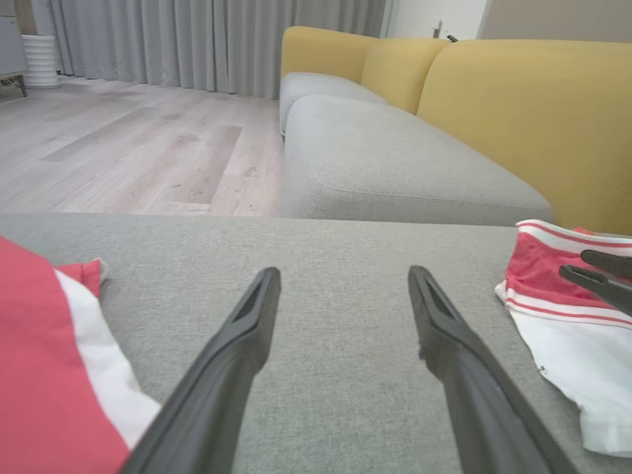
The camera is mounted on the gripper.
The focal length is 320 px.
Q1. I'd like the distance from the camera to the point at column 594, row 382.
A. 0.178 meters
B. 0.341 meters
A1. A. 0.178 meters

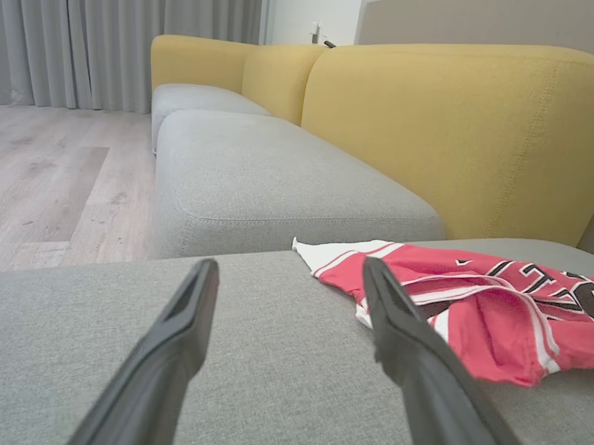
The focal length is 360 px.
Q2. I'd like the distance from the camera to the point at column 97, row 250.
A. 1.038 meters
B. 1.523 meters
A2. A. 1.038 meters

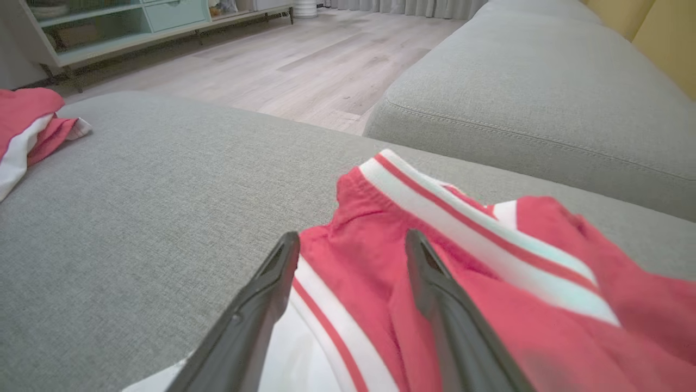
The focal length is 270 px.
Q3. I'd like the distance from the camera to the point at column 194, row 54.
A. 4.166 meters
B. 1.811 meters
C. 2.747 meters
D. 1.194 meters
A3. B. 1.811 meters

